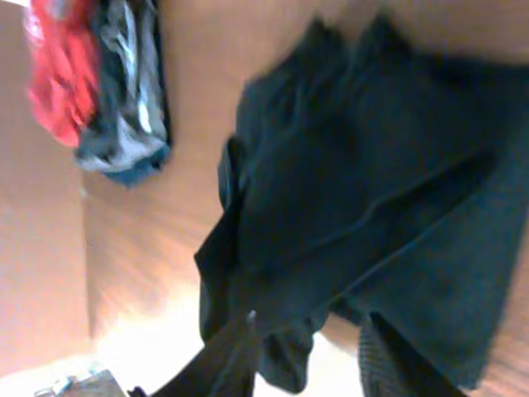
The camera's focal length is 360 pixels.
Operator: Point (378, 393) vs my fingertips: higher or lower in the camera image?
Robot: Point (378, 393) is lower in the camera image.
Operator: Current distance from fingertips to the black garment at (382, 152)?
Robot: About 13.8 centimetres from the black garment at (382, 152).
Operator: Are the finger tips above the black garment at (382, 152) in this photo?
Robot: No.
